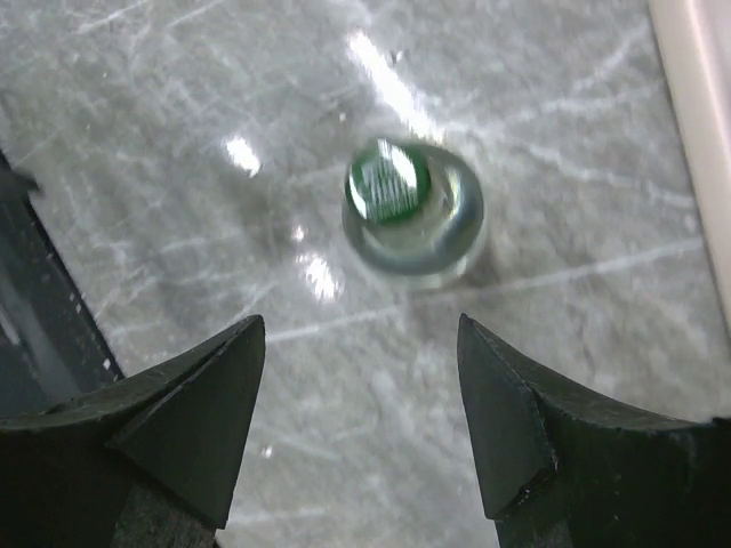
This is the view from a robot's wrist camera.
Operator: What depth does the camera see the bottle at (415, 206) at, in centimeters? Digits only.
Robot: 13.6
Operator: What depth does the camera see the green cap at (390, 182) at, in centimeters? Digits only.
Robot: 13.4
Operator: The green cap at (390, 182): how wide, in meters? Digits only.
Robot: 0.025
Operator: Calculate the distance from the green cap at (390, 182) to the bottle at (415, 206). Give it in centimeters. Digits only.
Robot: 1.0
